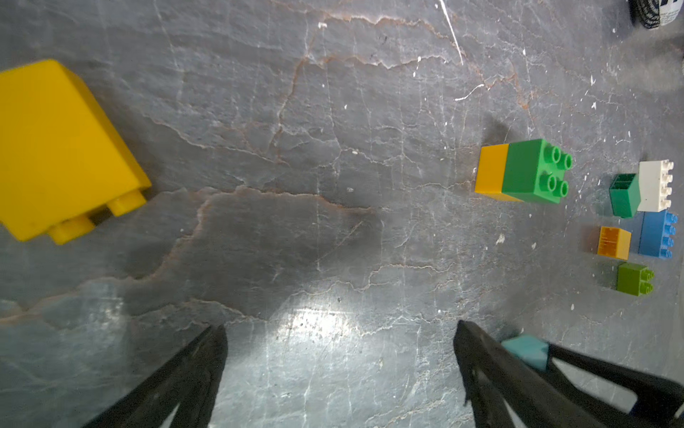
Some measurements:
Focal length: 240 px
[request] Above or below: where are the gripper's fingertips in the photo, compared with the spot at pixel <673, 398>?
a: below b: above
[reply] b
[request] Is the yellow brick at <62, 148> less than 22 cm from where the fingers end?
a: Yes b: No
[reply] a
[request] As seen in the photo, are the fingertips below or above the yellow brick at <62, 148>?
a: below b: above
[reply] a
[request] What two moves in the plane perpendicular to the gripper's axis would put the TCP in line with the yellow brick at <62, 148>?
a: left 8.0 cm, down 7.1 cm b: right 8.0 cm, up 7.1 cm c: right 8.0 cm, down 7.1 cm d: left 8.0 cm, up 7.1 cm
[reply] d
